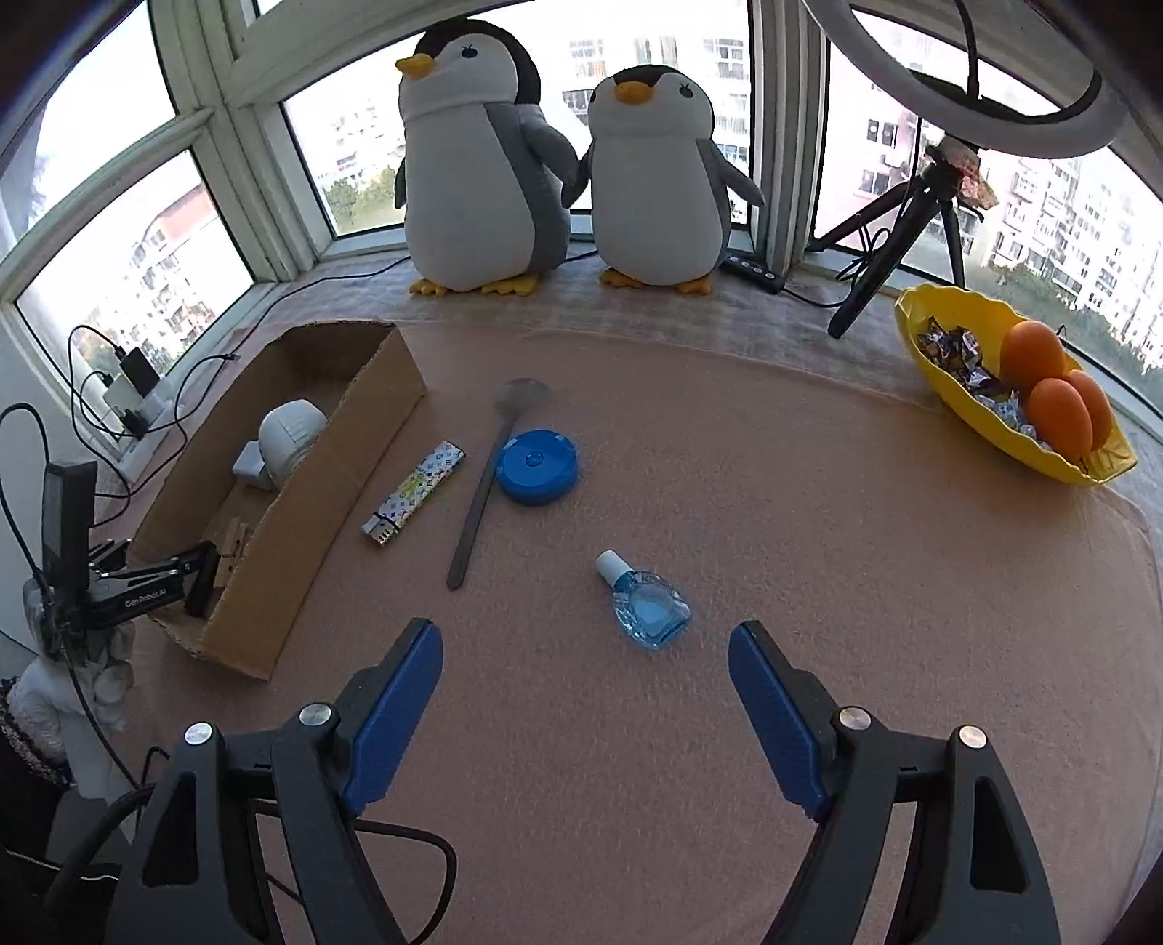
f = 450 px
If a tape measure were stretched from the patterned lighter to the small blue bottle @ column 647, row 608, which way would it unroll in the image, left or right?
right
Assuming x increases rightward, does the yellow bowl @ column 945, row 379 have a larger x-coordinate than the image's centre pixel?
yes
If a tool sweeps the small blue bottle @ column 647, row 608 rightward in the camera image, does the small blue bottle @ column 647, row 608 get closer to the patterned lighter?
no
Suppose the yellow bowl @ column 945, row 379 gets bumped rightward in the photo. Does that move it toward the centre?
no
